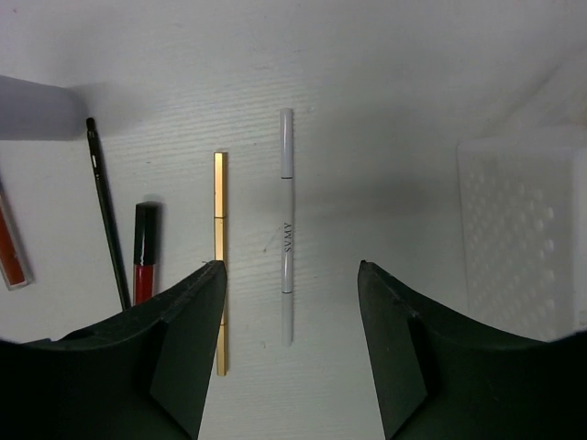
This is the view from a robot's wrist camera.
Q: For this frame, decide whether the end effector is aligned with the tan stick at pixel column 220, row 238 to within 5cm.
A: Nope.
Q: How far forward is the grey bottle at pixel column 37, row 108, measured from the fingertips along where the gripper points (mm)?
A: 75mm.
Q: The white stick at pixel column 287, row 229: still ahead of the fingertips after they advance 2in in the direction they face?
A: Yep.
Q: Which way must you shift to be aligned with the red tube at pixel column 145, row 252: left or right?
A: Left.
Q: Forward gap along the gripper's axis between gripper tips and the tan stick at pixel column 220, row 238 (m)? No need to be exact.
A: 0.06m.
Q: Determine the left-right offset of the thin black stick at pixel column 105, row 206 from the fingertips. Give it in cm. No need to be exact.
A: 12cm left.
